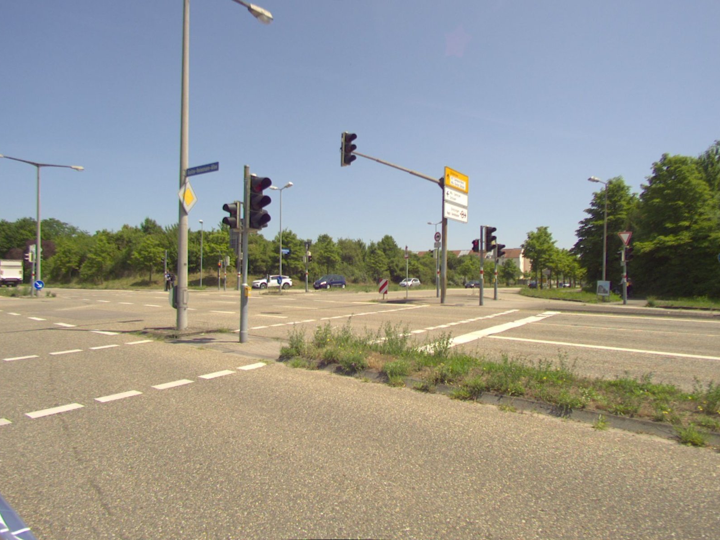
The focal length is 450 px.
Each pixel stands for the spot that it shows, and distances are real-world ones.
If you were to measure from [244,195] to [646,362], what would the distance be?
808cm

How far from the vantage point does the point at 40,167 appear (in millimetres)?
29442

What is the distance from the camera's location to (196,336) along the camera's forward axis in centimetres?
1068

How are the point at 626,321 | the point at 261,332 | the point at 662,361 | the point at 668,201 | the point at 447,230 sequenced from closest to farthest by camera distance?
the point at 662,361 < the point at 261,332 < the point at 626,321 < the point at 447,230 < the point at 668,201

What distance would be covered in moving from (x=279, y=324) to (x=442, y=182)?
11.5 metres

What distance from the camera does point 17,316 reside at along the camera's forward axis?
634 inches

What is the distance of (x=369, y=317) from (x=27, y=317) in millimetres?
12327

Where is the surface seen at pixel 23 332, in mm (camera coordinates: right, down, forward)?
(-8820, 1601, 11364)

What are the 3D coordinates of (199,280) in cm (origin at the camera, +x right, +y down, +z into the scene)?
(-2180, 138, 5984)

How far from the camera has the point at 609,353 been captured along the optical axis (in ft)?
27.9

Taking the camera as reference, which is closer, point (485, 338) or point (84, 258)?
point (485, 338)

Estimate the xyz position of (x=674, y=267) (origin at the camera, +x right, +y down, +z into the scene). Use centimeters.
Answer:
(2029, -15, 3000)

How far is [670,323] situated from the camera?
13197mm

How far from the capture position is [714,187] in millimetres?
33787

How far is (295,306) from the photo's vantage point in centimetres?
2084

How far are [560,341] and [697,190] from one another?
1095 inches

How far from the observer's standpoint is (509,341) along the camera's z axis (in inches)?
393

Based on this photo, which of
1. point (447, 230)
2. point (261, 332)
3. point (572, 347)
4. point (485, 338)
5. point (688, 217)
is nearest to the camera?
point (572, 347)

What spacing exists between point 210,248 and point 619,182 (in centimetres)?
4543

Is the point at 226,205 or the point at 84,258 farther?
the point at 84,258

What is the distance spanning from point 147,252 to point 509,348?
5703 centimetres

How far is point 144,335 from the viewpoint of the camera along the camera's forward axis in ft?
34.6

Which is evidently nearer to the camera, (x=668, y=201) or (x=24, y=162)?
(x=24, y=162)
